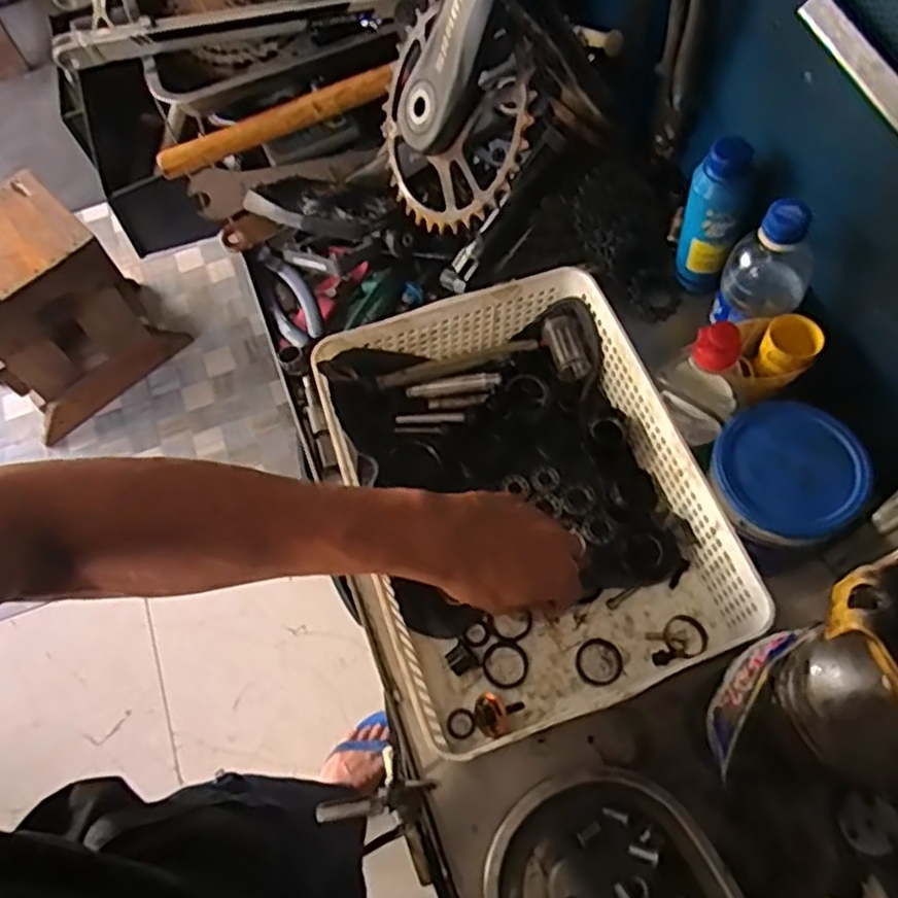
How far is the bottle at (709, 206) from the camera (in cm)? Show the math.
Edge pixels: (734, 136), (694, 293)
Real span ~ 13.8 cm
Span in the image = sqrt((734 - 694)**2 + (293 - 136)**2) = 162 px
Focal length ~ 730 px
Depth = focal length * real span / span in the image = 730 * 13.8 / 162 = 62.2 cm
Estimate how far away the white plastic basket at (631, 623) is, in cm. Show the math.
Edge pixels: (438, 301), (617, 704)
Real span ~ 34.5 cm
Span in the image = sqrt((617 - 438)**2 + (704 - 301)**2) = 441 px
Depth = focal length * real span / span in the image = 730 * 34.5 / 441 = 57.1 cm
